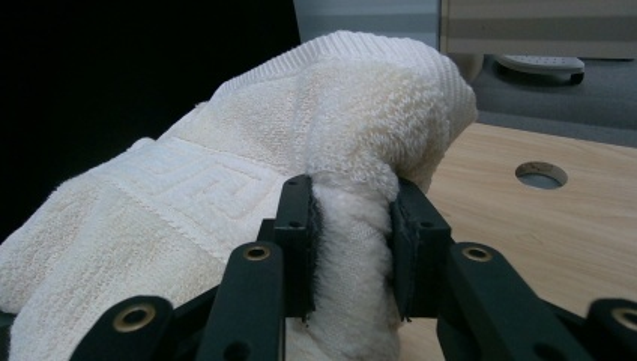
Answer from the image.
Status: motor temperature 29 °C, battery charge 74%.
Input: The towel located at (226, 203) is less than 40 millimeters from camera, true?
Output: no
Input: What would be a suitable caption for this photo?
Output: A robotic gripper pinches a cream-white towel above a wooden table.
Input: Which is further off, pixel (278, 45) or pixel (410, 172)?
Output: pixel (278, 45)
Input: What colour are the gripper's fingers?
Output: Black
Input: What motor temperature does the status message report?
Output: 29 °C
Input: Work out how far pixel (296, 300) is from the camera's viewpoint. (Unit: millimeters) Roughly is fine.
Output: 78 millimeters
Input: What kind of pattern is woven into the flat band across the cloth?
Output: A geometric, Greek key-like pattern
